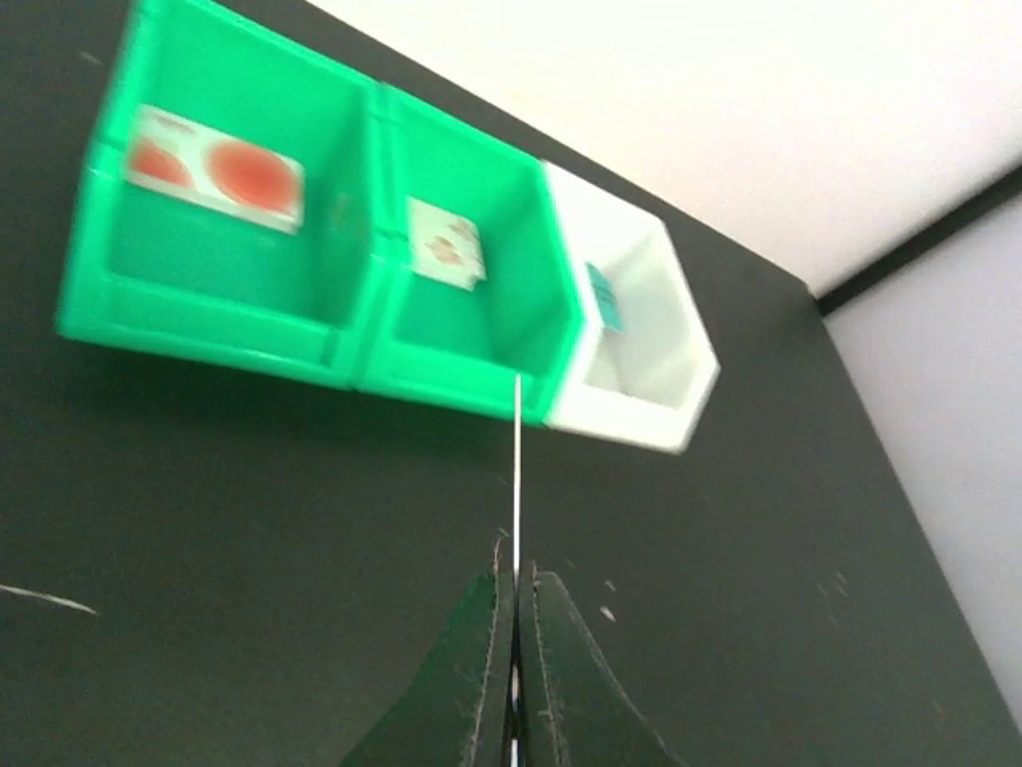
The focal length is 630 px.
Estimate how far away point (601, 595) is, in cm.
36.6
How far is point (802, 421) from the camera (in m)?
0.638
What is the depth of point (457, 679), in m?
0.061
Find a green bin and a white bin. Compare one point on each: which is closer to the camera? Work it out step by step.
Green bin: pixel (189, 304), depth ~ 25.9 cm
White bin: pixel (636, 384), depth ~ 46.9 cm
Compare the depths: 25.9 < 46.9
Answer: green bin
